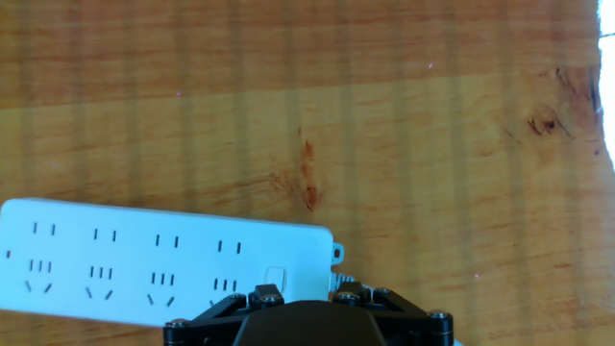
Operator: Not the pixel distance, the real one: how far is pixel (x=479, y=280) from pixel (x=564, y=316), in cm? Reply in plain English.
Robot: As the crow flies, pixel (x=479, y=280) to pixel (x=564, y=316) is 6.7 centimetres.
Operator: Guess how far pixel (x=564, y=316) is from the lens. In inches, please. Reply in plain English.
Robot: Pixel (x=564, y=316) is at a depth of 12.5 inches.
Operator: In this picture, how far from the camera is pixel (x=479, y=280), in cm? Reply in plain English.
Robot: The estimated depth of pixel (x=479, y=280) from the camera is 31.9 centimetres.
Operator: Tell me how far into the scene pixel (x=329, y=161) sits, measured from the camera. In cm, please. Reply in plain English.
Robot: Pixel (x=329, y=161) has a depth from the camera of 32.4 centimetres.
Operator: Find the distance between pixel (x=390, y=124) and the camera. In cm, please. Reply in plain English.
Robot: Pixel (x=390, y=124) sits 32.3 centimetres from the camera.
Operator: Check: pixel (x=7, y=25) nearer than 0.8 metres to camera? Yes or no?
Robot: Yes
